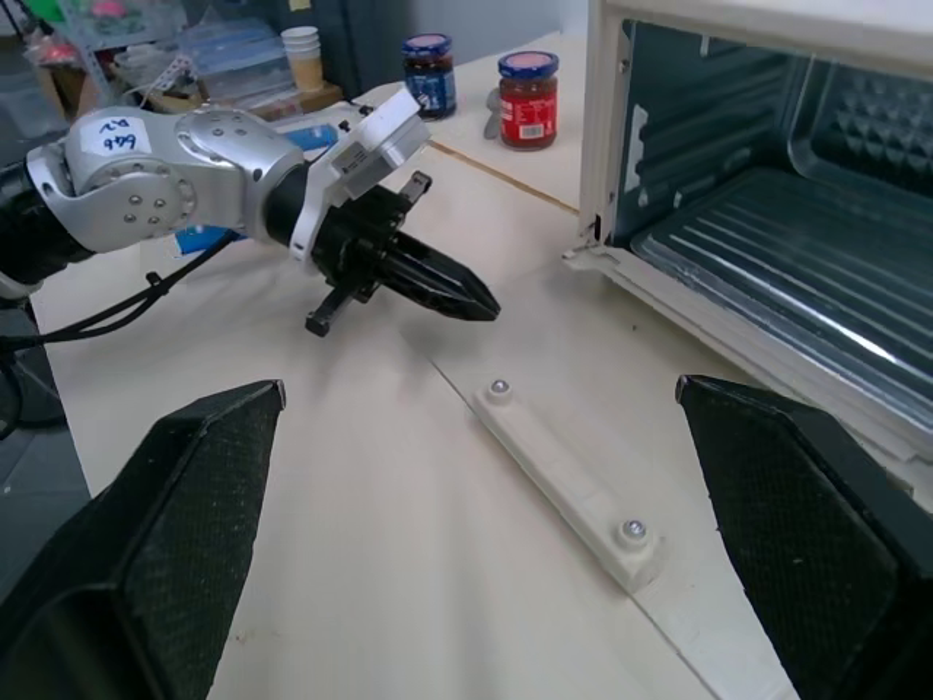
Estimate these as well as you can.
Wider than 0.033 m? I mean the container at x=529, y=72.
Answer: yes
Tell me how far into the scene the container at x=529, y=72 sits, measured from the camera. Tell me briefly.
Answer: About 0.525 m.
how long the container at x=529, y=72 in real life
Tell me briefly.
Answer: close to 0.090 m
